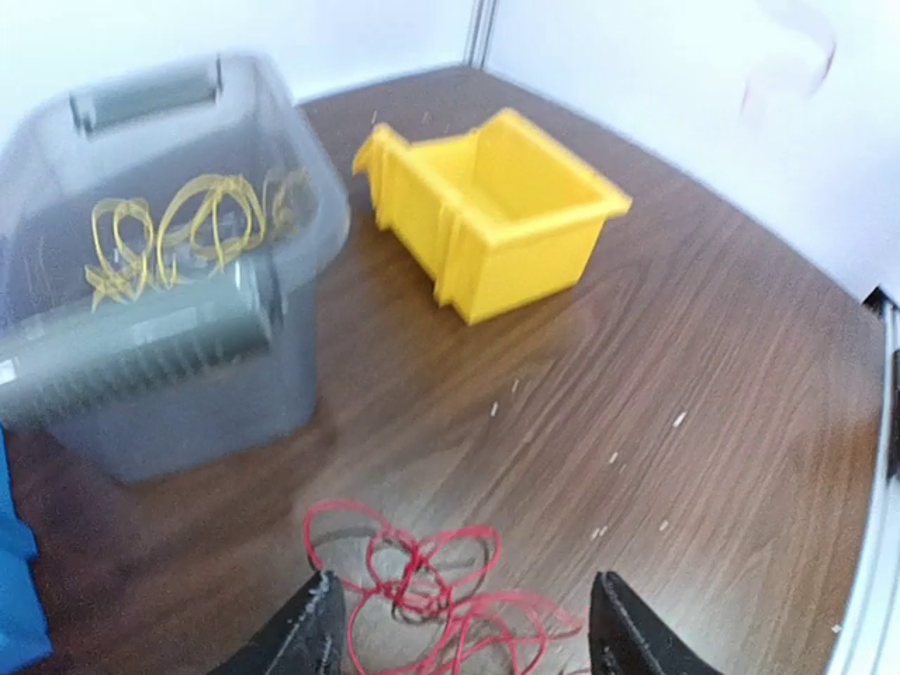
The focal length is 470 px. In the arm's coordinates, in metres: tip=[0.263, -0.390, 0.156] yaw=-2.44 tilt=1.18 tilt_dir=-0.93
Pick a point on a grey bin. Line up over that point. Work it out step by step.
Grey bin: pixel (130, 139)
Going straight down, the gripper lands at: (427, 656)
Offset right in the picture ≈ -0.234 m
Offset up in the picture ≈ 0.250 m
Picture right, in the arm's axes = (cos(yaw), sin(yaw)) = (cos(-2.44), sin(-2.44)) = (-0.764, -0.645)
Picture up, in the arm's axes = (-sin(yaw), cos(yaw)) = (0.645, -0.764)
Move = offset right · picture right + offset up · picture up = -0.234 · (-0.764, -0.645) + 0.250 · (0.645, -0.764) = (0.340, -0.040) m
New position = tip + move = (0.263, -0.390) + (0.340, -0.040) = (0.603, -0.430) m
Distance to move = √(0.340² + (-0.040)²) = 0.342 m
Lined up already (within 0.02 m)? 0.342 ≥ 0.02, so no
